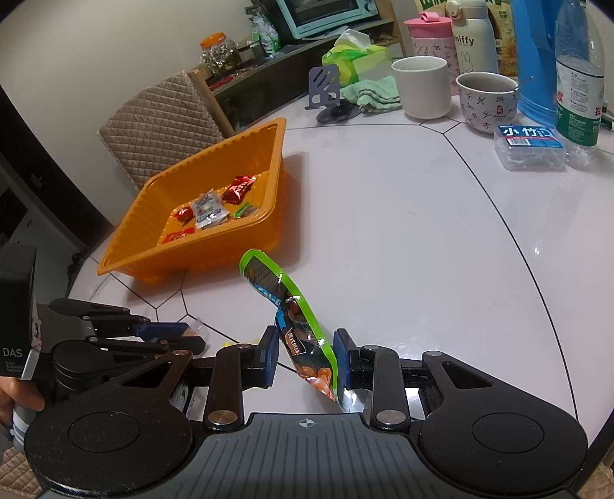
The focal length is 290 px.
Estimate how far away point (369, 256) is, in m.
0.26
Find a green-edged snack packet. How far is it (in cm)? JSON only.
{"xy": [310, 351], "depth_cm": 13.2}
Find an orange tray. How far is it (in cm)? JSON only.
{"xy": [261, 139], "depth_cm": 38.3}
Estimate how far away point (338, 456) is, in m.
0.05
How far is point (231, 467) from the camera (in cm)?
4.2
